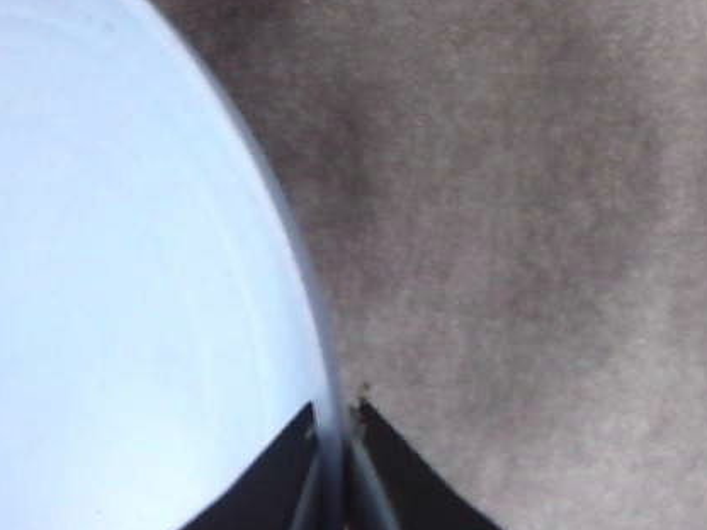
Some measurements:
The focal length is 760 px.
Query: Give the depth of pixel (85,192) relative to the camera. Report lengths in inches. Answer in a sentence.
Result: From the lens, pixel (85,192) is about 6.3 in away.
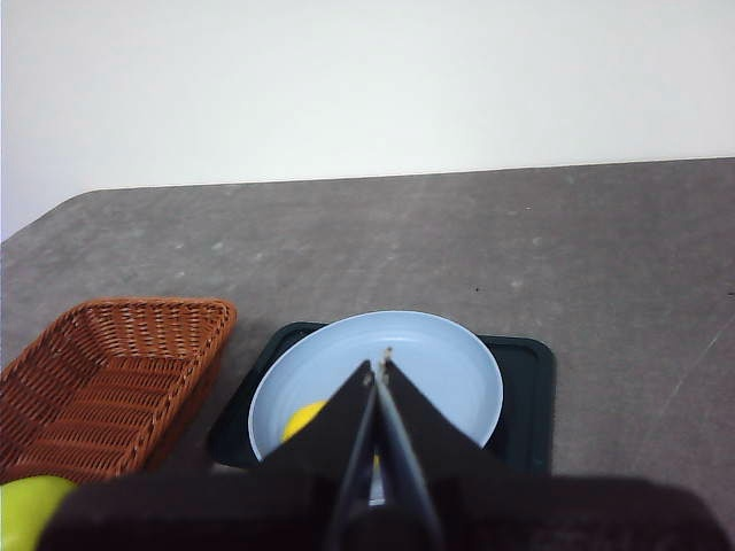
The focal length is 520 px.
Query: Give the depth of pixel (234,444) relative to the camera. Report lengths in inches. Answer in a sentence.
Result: From the lens, pixel (234,444) is about 16.6 in away.
